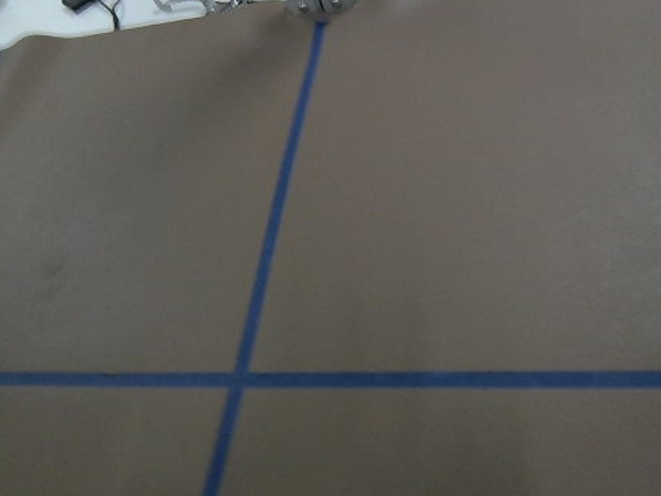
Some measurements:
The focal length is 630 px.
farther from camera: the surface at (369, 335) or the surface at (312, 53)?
the surface at (312, 53)

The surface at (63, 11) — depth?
roughly 31.4 inches

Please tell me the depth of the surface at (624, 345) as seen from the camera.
roughly 12.7 inches

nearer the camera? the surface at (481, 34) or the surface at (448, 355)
the surface at (448, 355)

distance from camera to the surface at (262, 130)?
roughly 17.7 inches

